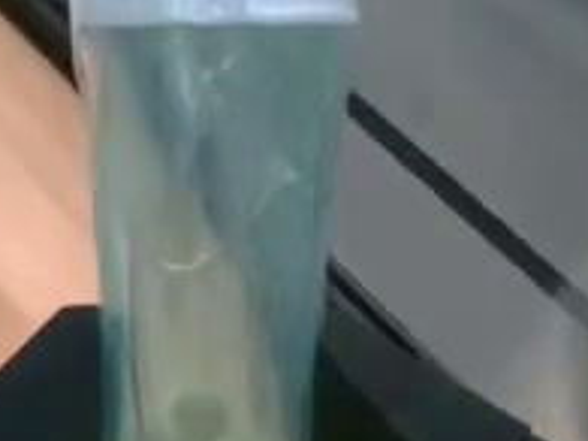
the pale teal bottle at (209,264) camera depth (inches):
3
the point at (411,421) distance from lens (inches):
3
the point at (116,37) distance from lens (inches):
3
